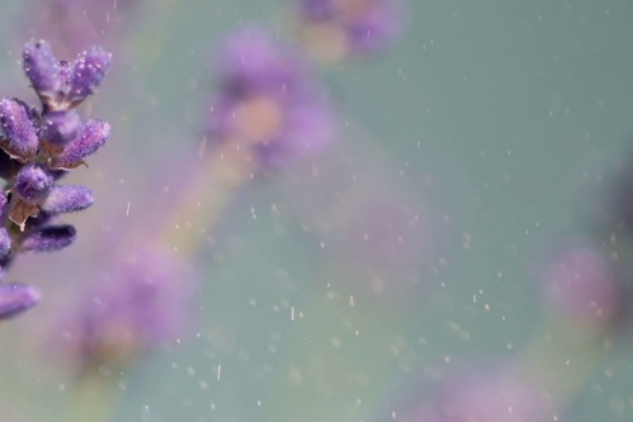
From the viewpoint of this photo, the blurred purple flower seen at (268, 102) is 0.316 metres away.
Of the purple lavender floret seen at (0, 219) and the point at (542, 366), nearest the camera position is the purple lavender floret seen at (0, 219).
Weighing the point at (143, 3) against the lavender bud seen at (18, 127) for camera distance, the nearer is the lavender bud seen at (18, 127).
